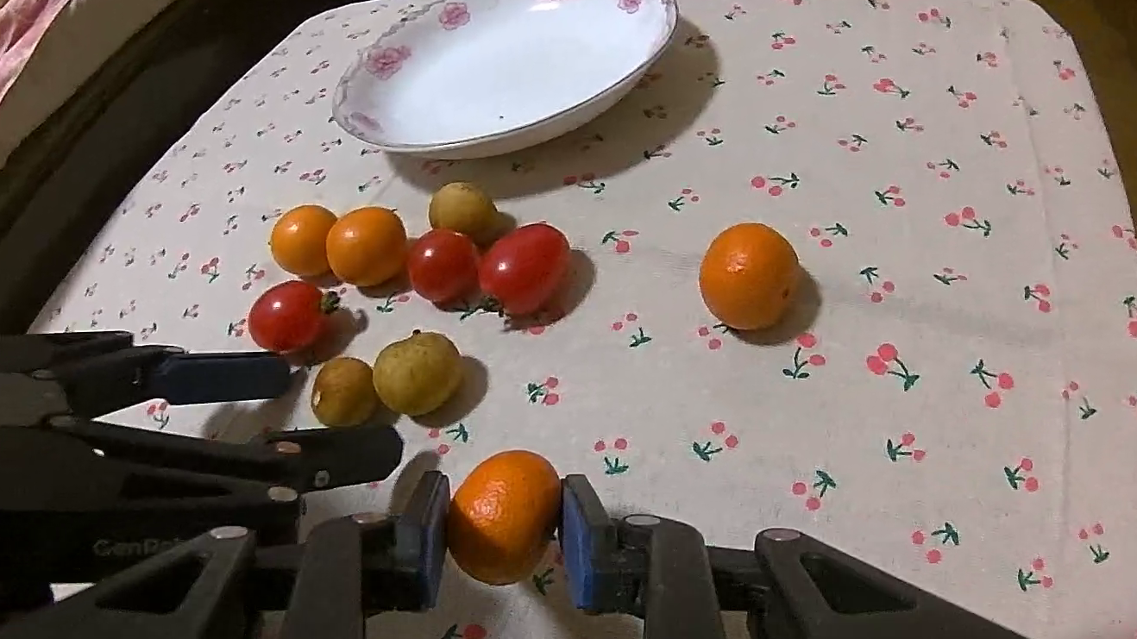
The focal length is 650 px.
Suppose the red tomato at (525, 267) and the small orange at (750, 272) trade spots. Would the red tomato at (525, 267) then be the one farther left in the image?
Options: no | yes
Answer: no
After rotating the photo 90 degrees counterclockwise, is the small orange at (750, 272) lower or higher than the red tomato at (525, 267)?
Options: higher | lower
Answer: higher
